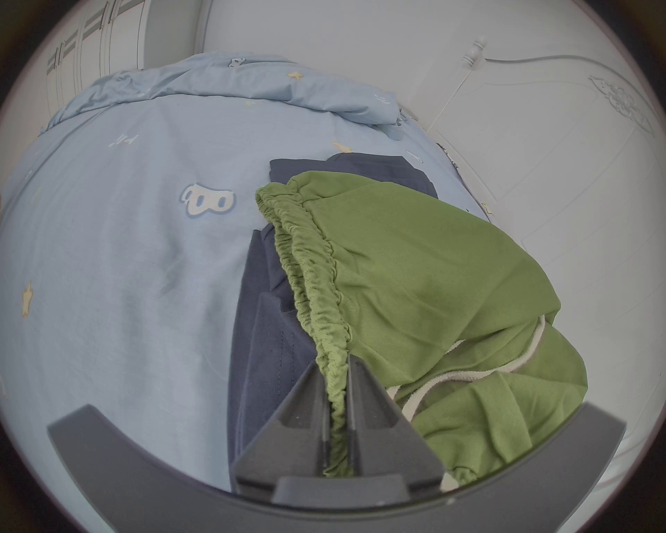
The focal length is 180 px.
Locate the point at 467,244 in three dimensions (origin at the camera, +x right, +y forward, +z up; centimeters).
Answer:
(10.4, 11.7, 1.8)

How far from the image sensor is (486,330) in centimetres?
9.8

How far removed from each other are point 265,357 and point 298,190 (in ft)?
0.402

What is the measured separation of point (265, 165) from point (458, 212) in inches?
7.61

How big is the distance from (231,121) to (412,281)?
0.321 m

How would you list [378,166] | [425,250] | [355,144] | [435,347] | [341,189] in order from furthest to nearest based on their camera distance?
[355,144]
[378,166]
[341,189]
[425,250]
[435,347]

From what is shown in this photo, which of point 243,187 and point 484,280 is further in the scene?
point 243,187

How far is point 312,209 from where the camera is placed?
0.436 feet

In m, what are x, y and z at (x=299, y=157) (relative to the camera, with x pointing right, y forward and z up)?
(-0.040, 0.200, 0.136)

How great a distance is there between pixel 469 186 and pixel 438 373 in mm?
539

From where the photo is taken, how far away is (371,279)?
11.9cm

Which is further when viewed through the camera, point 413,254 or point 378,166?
point 378,166

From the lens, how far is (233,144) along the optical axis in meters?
0.176

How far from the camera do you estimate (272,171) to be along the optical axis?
6.54 inches

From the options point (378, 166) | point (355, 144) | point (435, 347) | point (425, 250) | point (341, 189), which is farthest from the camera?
point (355, 144)

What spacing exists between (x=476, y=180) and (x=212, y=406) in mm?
732

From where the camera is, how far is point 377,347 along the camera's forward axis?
0.104 metres

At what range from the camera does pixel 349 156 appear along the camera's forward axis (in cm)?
21.0

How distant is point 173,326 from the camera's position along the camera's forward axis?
0.277ft

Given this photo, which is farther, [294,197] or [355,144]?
[355,144]

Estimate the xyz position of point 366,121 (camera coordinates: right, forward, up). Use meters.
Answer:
(0.081, 0.346, 0.341)

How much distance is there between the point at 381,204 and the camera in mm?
135
